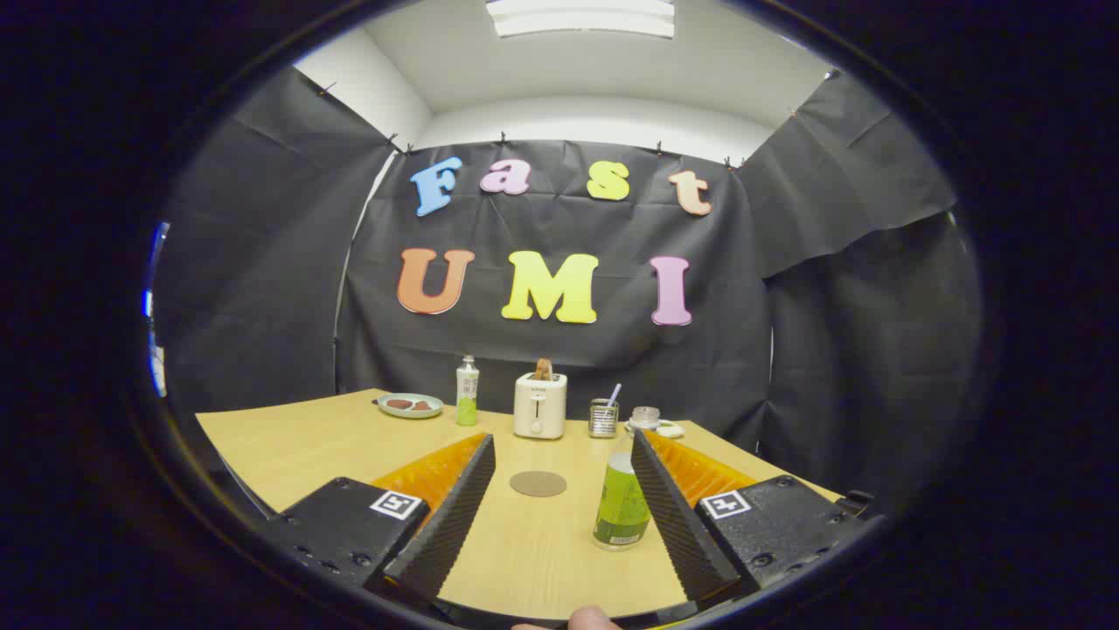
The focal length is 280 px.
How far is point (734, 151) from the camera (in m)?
1.175
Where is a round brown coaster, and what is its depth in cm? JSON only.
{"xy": [538, 484], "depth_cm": 37.8}
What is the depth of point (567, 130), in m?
1.212
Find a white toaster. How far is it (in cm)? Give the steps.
Location: (540, 407)
Endpoints: (514, 404), (565, 407)
Size in pixels = √((565 - 514)² + (407 - 404)²) = 51 px
Actual size ≈ 11.8 cm
Distance = focal length × actual size / size in pixels = 280 × 11.8 / 51 = 64.8 cm
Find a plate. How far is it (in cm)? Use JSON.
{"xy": [408, 404], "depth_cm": 68.3}
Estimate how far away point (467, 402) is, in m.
0.646
